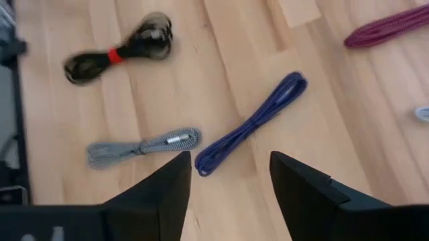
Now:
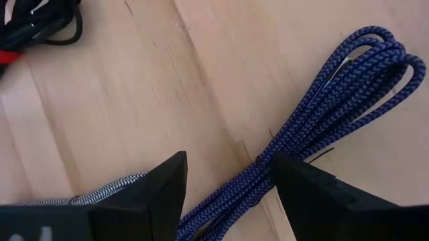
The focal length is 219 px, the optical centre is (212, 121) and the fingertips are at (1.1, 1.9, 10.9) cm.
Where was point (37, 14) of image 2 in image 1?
[147, 43]
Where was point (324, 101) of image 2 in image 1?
[274, 96]
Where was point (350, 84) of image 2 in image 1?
[284, 89]
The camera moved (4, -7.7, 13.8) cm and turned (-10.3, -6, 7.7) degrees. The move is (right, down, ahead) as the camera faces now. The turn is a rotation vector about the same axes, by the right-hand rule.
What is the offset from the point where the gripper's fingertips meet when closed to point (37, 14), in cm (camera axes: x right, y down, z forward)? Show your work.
Match in image 1: (147, 43)
Lens distortion: small
With the camera's turn undone = (147, 43) rotated by (10.3, 6, -7.7) degrees = (154, 7)
Parallax in x = 154 - 37 = 117 px
Pixels from centre = 154 - 212 = -58 px
Depth = (focal length * move right - pixels from centre * move ahead) / parallax = (219 * 4 - (-58) * 13.8) / 117 = (876 - (-800.4)) / 117 = 1676.4 / 117 = 14.3 cm
Right of the camera ≈ -11.5 cm
Down from the camera ≈ -7.2 cm
From the fingertips = (right, down, depth) - fingertips = (-11.5, -7.2, 14.3) - (1.1, 1.9, 10.9) = (-12.6, -9.1, 3.4) cm
Between the fingers? no
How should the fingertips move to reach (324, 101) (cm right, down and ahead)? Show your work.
Match in image 1: (274, 96)
Lens distortion: small
With the camera's turn undone = (274, 96) rotated by (10.3, 6, -7.7) degrees = (296, 43)
Parallax in y = 43 - 101 = -58 px
Pixels from centre = 43 - 121 = -78 px
Depth = (focal length * move down - pixels from centre * move ahead) / parallax = (219 * (-7.7) - (-78) * 13.8) / (-58) = (-1686.3 - (-1076.4)) / (-58) = -609.9 / (-58) = 10.5 cm
Right of the camera = (x - centre x) * depth / focal length = (324 - 212) * 10.5 / 219 = 5.4 cm
Down from the camera = (y - centre y) * depth / focal length = (101 - 121) * 10.5 / 219 = -1.0 cm
From the fingertips = (right, down, depth) - fingertips = (5.4, -1.0, 10.5) - (1.1, 1.9, 10.9) = (4.3, -2.9, -0.4) cm
Between the fingers? no
